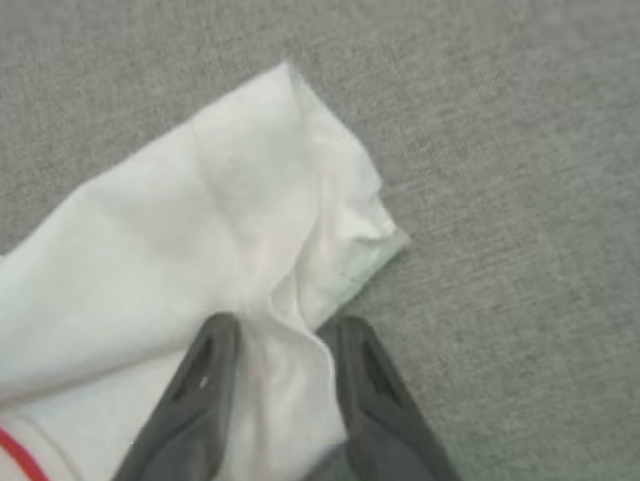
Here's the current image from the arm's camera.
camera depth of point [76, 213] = 8.1 cm
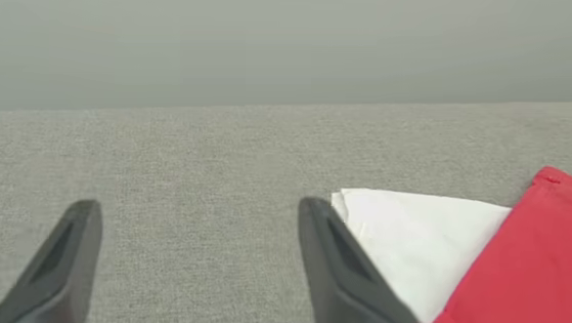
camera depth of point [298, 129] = 42.2 cm
